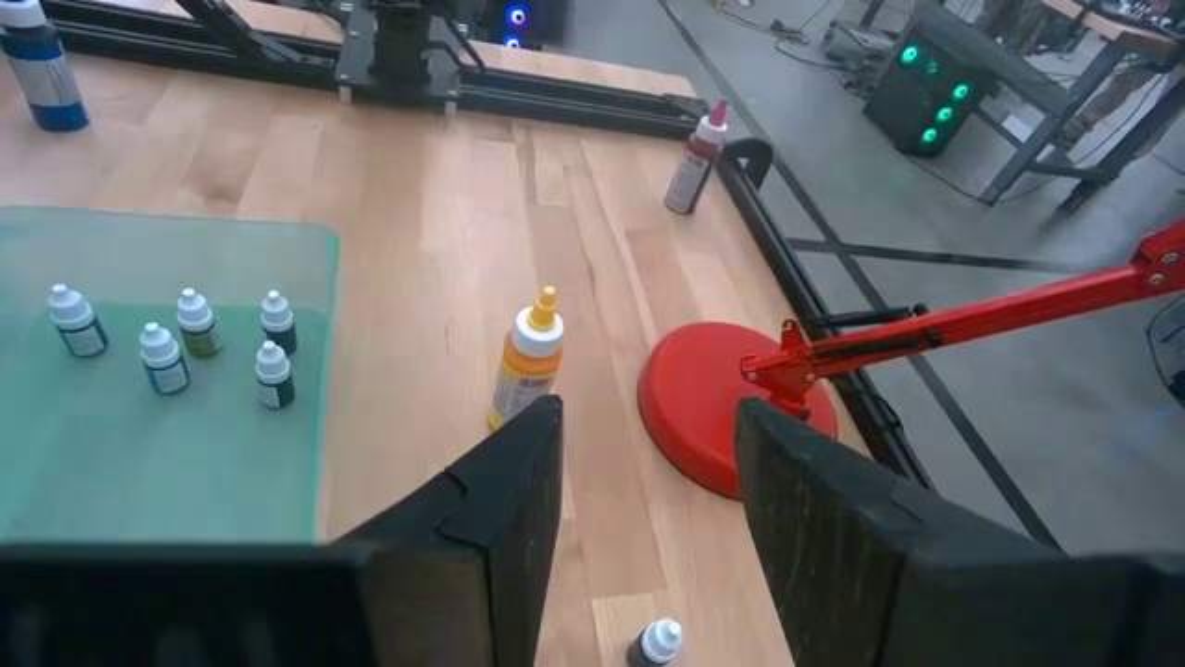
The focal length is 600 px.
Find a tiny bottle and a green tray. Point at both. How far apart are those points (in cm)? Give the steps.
Tiny bottle: at (71, 314), depth ≈ 33.3 cm
Green tray: at (134, 464), depth ≈ 32.2 cm
Gap in the image plane ≈ 9.2 cm
Depth gap = 33.3 - 32.2 = 1.1 cm
Total distance = √(gap in the image plane² + depth gap²) = √(9.2² + 1.1²) = 9.3 cm
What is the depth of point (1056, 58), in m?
3.459
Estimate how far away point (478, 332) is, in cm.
45.1
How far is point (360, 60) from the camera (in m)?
0.630
